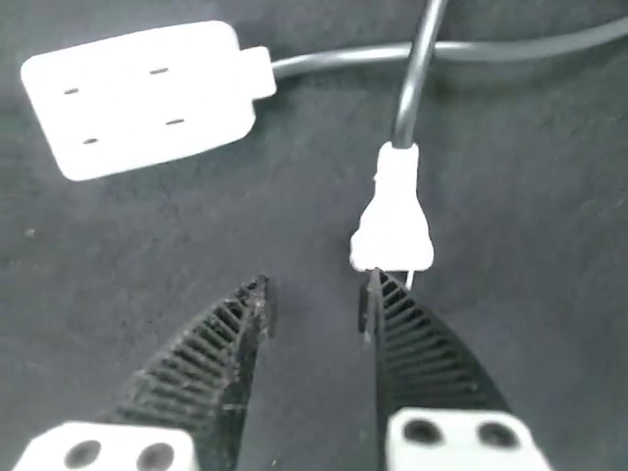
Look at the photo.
How far away from the viewer does the loose plug seen at (x=395, y=222) sit, in cm?
about 13.9 cm
what is distance of the surface at (x=211, y=333) to the camera
(Unit: cm)
about 10.5 cm
What's the distance to the surface at (x=431, y=413) from the camera position, in cm?
about 7.9 cm
Which of the surface at (x=604, y=437) and the surface at (x=38, y=143) is the camera farther from?
the surface at (x=604, y=437)
